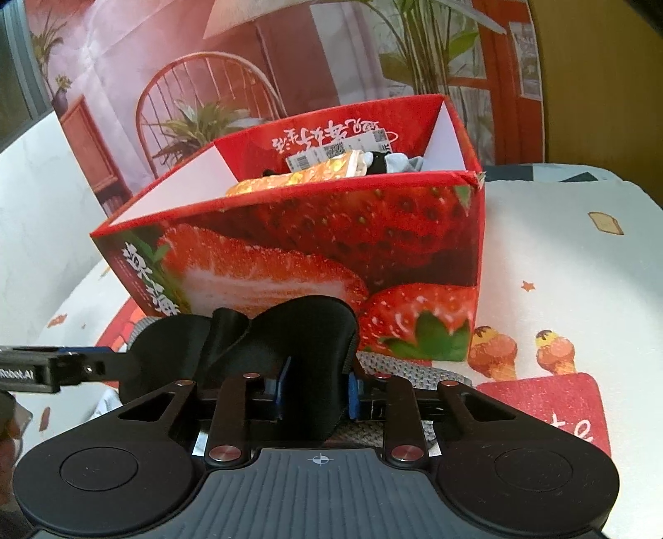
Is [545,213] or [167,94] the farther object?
[167,94]

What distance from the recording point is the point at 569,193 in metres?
0.29

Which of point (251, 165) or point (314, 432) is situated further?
point (251, 165)

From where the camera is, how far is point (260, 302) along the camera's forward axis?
0.21 meters

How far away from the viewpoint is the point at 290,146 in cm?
35.7

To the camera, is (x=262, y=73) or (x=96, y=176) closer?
(x=262, y=73)

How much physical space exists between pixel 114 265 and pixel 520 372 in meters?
0.35

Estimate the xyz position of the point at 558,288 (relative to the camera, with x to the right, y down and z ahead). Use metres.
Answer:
(0.203, -0.001, 0.202)

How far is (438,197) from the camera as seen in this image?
11.7 cm

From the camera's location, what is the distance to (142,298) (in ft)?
0.90

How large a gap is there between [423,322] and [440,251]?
52mm

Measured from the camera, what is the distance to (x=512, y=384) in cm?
16.3

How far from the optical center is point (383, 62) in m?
0.44

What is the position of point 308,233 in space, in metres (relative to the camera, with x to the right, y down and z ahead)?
(-0.004, -0.028, 0.154)

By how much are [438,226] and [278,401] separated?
96mm

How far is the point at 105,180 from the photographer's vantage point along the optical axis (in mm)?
782

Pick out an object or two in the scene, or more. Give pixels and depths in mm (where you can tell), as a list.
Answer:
- orange packet [307,176]
- box [332,249]: 156 mm
- grey sock [404,162]: 290 mm

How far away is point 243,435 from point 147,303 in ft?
0.87
